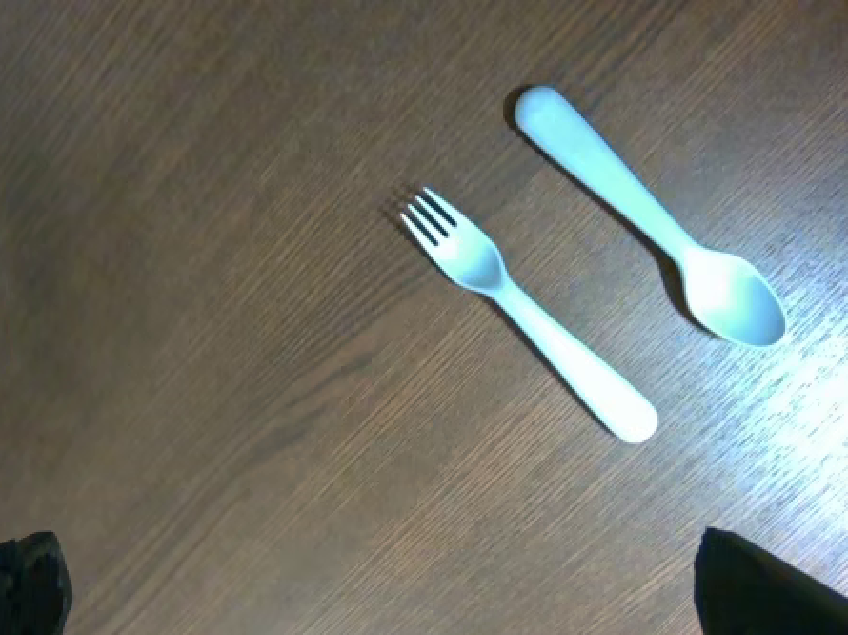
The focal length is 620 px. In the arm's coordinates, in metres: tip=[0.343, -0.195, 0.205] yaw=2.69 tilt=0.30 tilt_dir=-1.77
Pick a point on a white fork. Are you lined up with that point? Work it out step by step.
White fork: at (462, 250)
Going straight down, the gripper lands at: (400, 352)
Offset right in the picture ≈ 0.029 m
Offset up in the picture ≈ 0.051 m
Picture right, in the arm's axes = (cos(yaw), sin(yaw)) = (cos(2.69), sin(2.69)) = (-0.900, 0.436)
Picture up, in the arm's axes = (-sin(yaw), cos(yaw)) = (-0.436, -0.900)
Move = offset right × picture right + offset up × picture up = 0.029 × (-0.900, 0.436) + 0.051 × (-0.436, -0.900) = (-0.048, -0.033) m
Target = tip + move = (0.343, -0.195) + (-0.048, -0.033) = (0.295, -0.228) m
Length of the move = √((-0.048)² + (-0.033)²) = 0.058 m
Lined up (within 0.02 m)? 0.058 ≥ 0.02, so no
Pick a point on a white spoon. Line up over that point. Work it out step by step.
White spoon: at (734, 302)
Going straight down, the gripper lands at: (400, 352)
Offset right in the picture ≈ 0.154 m
Offset up in the picture ≈ 0.028 m
Picture right, in the arm's axes = (cos(yaw), sin(yaw)) = (cos(2.69), sin(2.69)) = (-0.900, 0.436)
Picture up, in the arm's axes = (-sin(yaw), cos(yaw)) = (-0.436, -0.900)
Move = offset right × picture right + offset up × picture up = 0.154 × (-0.900, 0.436) + 0.028 × (-0.436, -0.900) = (-0.151, 0.042) m
Target = tip + move = (0.343, -0.195) + (-0.151, 0.042) = (0.192, -0.153) m
Length of the move = √((-0.151)² + 0.042²) = 0.157 m
Lined up before the move (within 0.02 m)? 0.157 ≥ 0.02, so no
